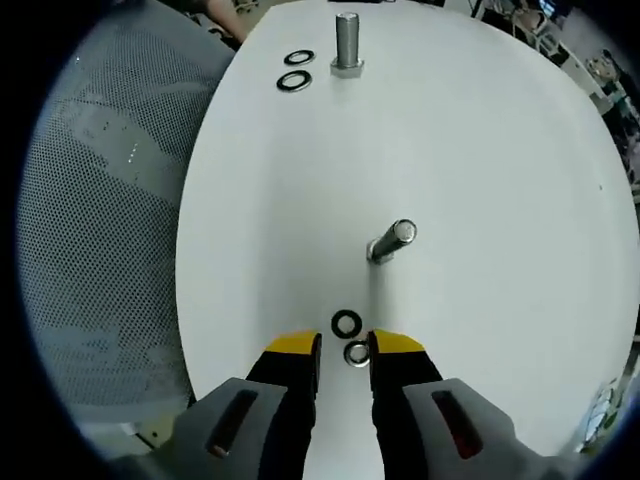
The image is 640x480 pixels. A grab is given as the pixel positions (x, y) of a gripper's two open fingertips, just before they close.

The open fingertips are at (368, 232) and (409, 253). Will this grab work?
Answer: Yes

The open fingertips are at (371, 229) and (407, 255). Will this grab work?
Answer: Yes

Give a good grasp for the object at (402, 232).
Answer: [[372, 215], [405, 270]]

